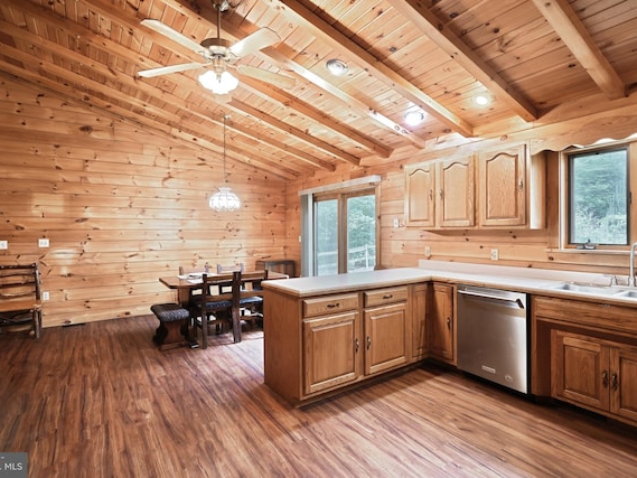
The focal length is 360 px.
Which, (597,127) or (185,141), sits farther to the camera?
(185,141)

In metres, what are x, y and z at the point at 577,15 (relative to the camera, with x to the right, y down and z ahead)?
(1.54, -1.33, 2.18)

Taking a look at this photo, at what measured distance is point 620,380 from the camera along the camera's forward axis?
231 cm

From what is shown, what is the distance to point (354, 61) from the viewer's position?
277cm

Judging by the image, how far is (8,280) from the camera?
178 inches

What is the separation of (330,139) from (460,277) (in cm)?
252

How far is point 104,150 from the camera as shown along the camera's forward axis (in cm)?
516

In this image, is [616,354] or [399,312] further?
[399,312]

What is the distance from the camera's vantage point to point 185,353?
383cm

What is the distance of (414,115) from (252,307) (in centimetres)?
296

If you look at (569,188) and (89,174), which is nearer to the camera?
(569,188)

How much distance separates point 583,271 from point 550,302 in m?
0.67

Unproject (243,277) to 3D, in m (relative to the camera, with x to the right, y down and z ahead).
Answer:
(-0.86, 0.44, 4.08)

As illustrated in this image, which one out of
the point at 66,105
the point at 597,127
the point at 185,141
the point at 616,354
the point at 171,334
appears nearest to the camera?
the point at 616,354

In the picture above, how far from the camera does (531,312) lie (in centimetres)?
272

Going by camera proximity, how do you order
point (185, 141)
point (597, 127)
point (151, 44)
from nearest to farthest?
point (597, 127), point (151, 44), point (185, 141)

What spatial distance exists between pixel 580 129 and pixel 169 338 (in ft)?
14.4

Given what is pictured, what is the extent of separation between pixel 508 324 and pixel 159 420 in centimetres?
266

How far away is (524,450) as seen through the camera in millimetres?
2149

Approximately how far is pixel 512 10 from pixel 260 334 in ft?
13.2

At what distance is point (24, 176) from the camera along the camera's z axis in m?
4.64

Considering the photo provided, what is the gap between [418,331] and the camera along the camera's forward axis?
10.9ft

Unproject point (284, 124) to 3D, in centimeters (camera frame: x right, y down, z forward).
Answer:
(-43, -145, 454)
